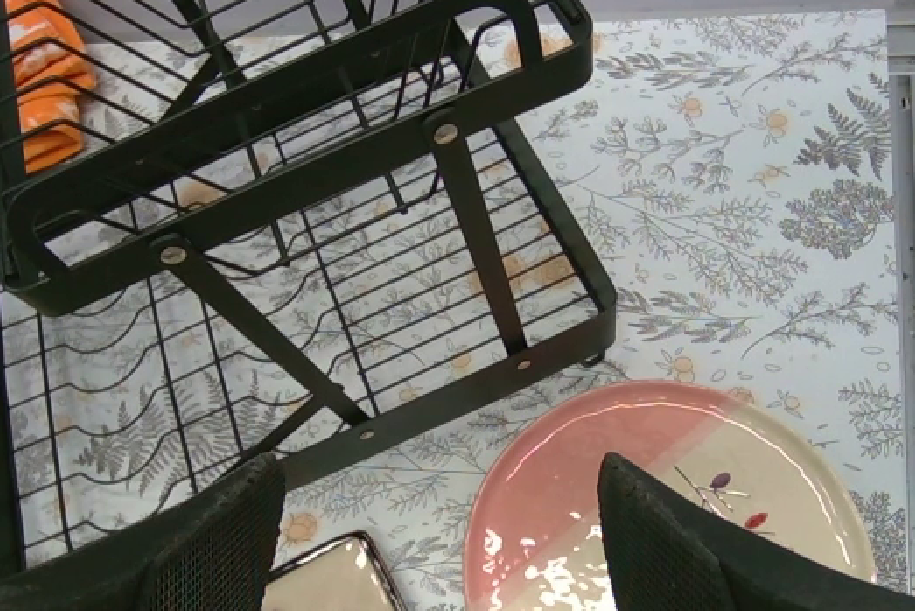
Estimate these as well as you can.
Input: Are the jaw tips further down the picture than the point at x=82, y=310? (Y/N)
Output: Y.
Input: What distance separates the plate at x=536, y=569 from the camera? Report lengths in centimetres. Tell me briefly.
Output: Measured from the camera, the plate at x=536, y=569 is 38.2 cm away.
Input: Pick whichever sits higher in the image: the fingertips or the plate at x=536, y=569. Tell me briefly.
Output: In the image, the fingertips appear higher than the plate at x=536, y=569.
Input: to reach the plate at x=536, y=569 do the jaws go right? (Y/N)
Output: Y
